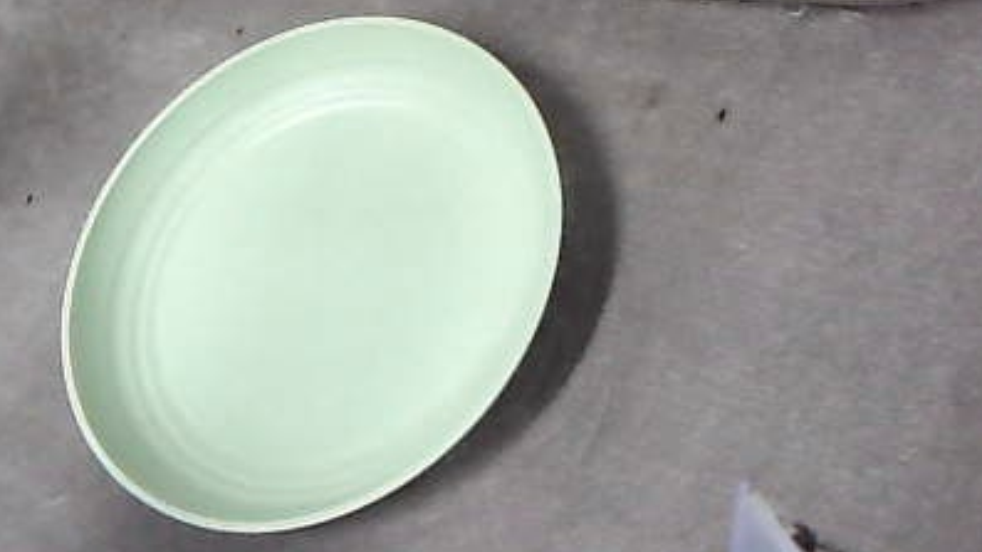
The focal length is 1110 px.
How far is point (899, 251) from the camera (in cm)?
33.0
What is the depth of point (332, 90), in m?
0.433
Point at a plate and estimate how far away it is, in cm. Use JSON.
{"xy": [320, 266], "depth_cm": 41.0}
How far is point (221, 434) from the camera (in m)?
0.401
